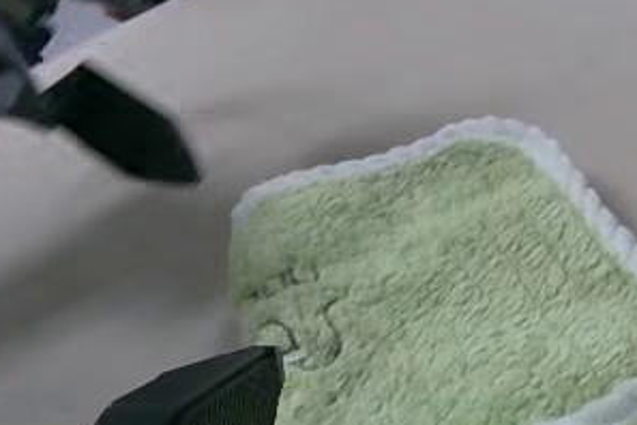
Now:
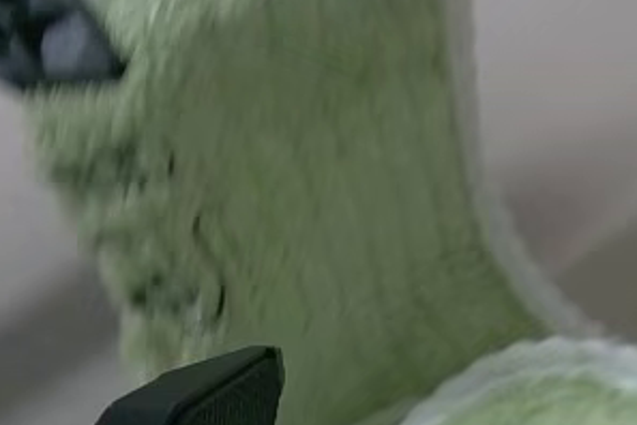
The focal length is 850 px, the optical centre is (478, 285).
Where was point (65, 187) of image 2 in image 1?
moved
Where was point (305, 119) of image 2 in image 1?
moved
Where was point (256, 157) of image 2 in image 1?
moved
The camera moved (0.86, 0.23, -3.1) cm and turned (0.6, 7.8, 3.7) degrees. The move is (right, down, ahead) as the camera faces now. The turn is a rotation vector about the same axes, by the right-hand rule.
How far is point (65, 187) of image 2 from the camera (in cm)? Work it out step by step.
In image 1: it moved, so can't triangulate
Depth by eye ≈ 18.0 cm
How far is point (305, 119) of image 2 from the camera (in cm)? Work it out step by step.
In image 1: it moved, so can't triangulate
Depth by eye ≈ 19.5 cm
